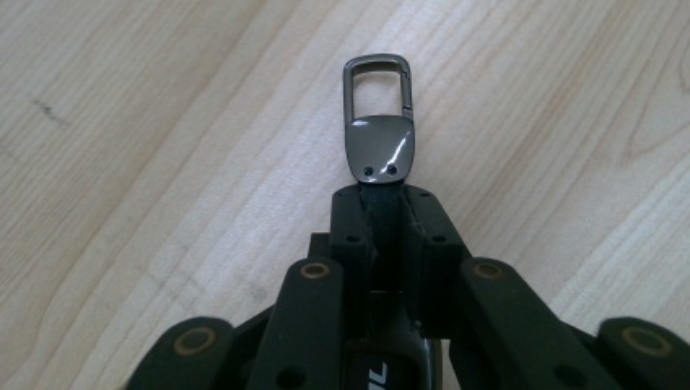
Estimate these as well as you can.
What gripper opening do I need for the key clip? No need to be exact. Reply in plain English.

2 cm

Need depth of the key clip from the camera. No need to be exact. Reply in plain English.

I'd estimate 9 cm.

